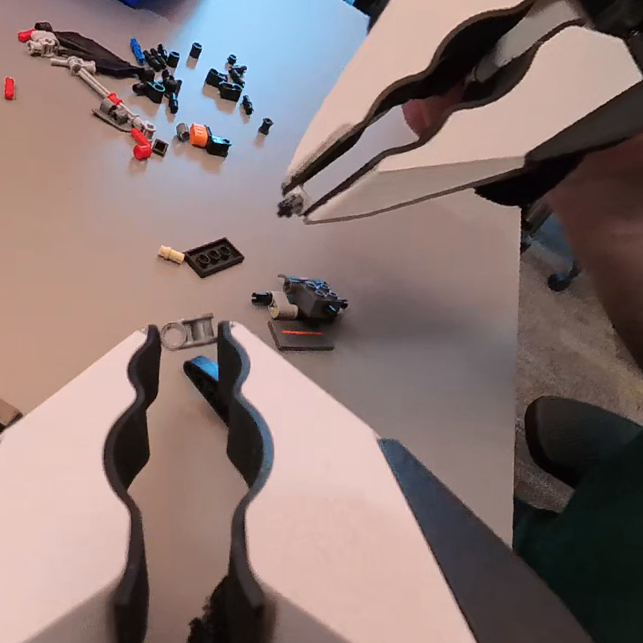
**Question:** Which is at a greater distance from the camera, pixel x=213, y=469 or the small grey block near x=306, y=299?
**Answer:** The small grey block near x=306, y=299.

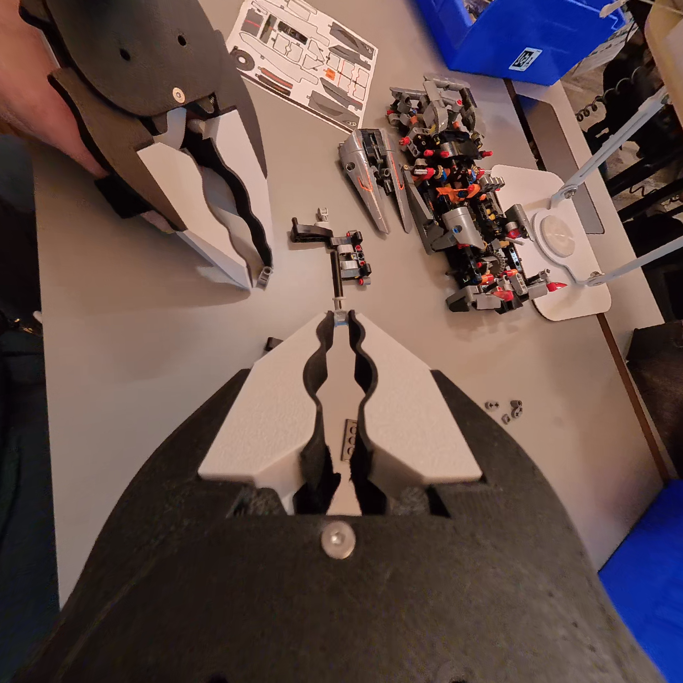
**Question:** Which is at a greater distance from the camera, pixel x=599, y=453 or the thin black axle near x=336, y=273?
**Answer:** Pixel x=599, y=453.

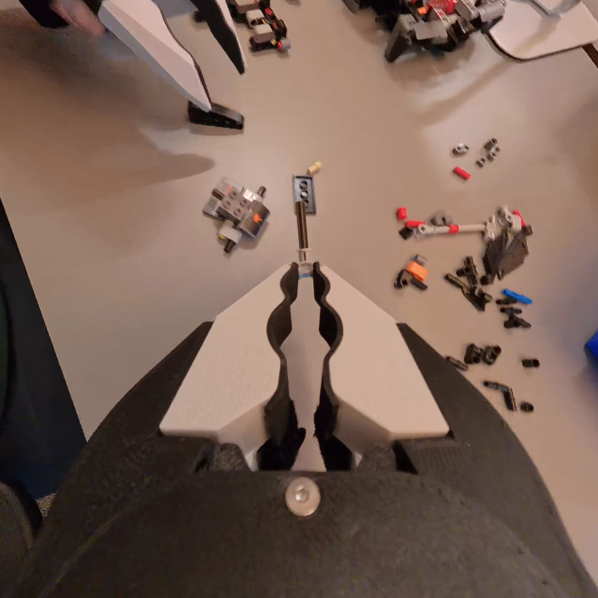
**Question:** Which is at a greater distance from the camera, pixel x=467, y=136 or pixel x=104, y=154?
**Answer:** Pixel x=467, y=136.

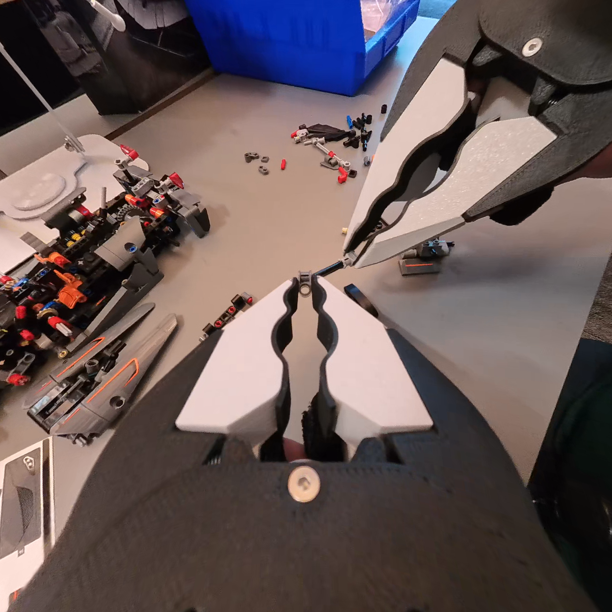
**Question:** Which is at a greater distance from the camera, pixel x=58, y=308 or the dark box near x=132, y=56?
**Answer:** The dark box near x=132, y=56.

